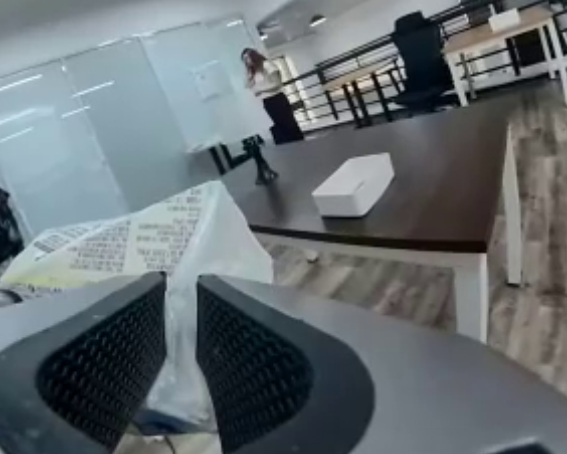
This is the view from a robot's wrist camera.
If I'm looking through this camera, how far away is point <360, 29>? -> approximately 5.72m
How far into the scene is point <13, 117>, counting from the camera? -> approximately 2.04m
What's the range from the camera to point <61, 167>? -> approximately 2.51m
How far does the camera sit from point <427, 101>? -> approximately 2.64m
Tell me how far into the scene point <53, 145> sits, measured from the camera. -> approximately 2.41m
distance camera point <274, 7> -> approximately 3.85m
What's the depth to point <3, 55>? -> approximately 1.80m
